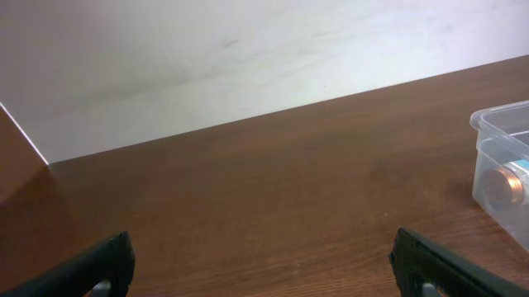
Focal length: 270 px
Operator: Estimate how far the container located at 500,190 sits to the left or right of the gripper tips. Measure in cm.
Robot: 22.0 centimetres right or so.
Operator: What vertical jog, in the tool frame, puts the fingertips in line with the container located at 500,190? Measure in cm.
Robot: Move the gripper 7.1 centimetres down.
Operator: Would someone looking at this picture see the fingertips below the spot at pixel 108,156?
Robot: Yes.
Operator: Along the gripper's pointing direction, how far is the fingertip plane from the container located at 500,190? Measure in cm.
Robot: Looks like 13.6 centimetres.
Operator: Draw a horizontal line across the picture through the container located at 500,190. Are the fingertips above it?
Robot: No.
